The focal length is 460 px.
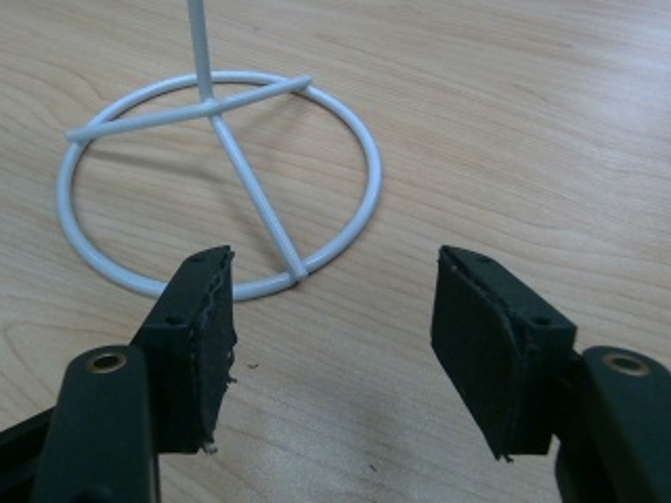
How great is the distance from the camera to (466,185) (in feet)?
0.664

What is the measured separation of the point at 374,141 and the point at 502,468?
137mm

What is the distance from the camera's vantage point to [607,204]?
20.3 centimetres

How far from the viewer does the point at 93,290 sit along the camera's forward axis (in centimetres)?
15.5

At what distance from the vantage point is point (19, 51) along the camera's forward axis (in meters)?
0.238

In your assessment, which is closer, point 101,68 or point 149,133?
point 149,133

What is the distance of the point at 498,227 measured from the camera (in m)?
0.189

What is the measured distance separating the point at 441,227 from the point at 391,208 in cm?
2.1

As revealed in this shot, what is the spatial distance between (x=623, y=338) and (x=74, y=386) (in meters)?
0.170

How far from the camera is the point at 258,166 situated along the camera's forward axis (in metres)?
0.198

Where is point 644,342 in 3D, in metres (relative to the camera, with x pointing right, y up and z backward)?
(0.104, -0.031, -0.163)

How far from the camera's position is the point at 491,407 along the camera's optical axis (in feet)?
0.269

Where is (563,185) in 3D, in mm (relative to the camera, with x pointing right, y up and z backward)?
(98, 29, -208)

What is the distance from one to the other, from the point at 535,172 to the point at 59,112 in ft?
0.739

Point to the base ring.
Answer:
(219, 179)

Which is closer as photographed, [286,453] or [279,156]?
[286,453]

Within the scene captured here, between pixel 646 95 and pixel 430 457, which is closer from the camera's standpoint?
pixel 430 457

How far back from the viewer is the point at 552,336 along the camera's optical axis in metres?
0.072
